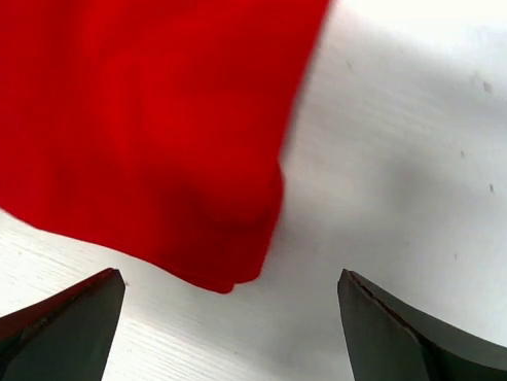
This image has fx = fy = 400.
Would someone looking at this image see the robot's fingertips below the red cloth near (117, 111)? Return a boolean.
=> True.
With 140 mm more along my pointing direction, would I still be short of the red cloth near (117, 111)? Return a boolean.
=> false
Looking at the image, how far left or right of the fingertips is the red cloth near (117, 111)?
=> 0.047 m left, more or less.
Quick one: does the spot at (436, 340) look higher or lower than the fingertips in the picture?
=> In the picture, the spot at (436, 340) appears lower than the fingertips.
